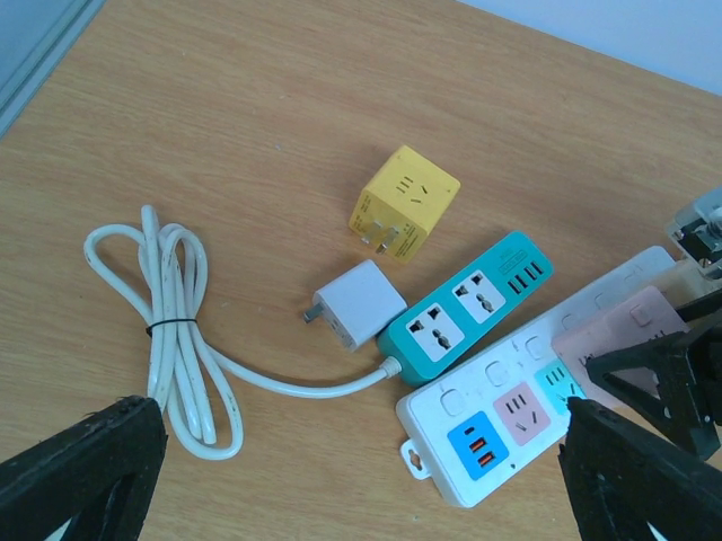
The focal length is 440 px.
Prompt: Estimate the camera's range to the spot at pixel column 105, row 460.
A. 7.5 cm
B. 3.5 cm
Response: A

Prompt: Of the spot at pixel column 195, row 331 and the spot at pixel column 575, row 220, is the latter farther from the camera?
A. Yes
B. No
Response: A

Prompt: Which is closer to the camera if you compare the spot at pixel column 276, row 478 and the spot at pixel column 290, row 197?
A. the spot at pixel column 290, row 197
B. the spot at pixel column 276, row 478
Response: B

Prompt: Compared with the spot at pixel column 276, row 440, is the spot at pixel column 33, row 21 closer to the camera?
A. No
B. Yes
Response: A

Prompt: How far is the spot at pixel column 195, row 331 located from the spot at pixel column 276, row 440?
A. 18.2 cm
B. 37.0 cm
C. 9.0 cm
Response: C

